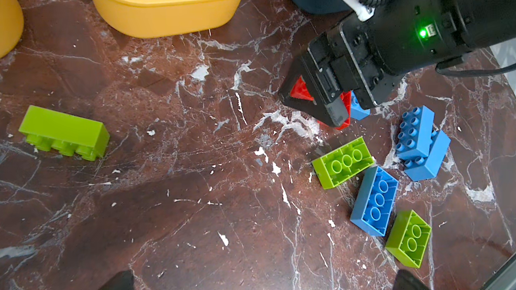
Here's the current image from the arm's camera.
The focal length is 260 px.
Operator: Tell me, which is closer to the gripper's fingertips: the blue brick at pixel (x=374, y=204) or the green lego at pixel (x=53, y=130)?
Robot: the green lego
Operator: Determine whether the green brick at pixel (x=407, y=241) lies to the right or left of the gripper in image coordinates.
Robot: right
Operator: Compared with the green brick at pixel (x=407, y=241), is the green lego at pixel (x=53, y=130) down or up in the picture?
Robot: up
Operator: is the green lego at pixel (x=53, y=130) closer to the camera than the green brick at pixel (x=407, y=241) or farther? one word please
Robot: closer
